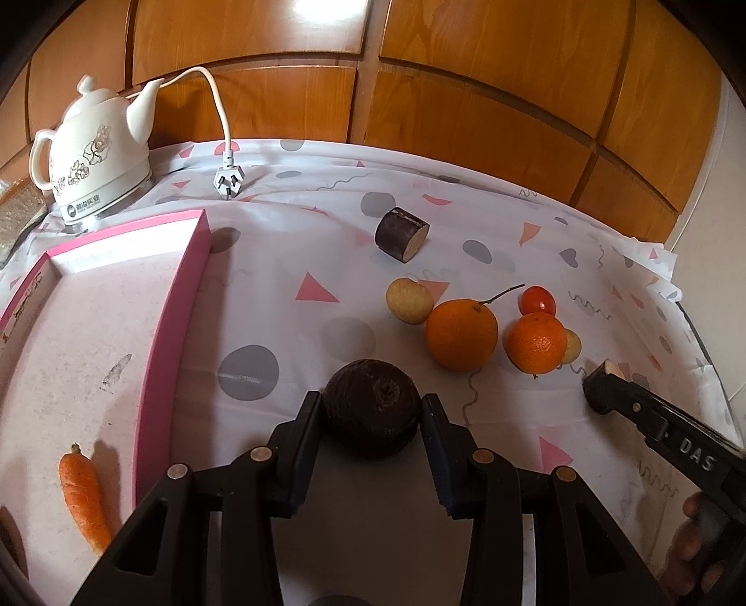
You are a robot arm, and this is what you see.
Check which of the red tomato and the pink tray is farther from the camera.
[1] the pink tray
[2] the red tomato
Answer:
[2]
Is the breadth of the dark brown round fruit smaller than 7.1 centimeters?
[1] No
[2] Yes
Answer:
[2]
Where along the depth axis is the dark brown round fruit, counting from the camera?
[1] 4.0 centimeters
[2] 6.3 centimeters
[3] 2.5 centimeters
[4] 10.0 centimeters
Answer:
[4]
